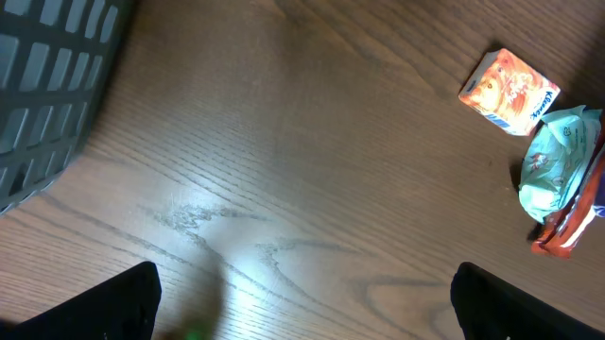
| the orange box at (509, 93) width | 74 mm. |
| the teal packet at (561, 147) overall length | 122 mm. |
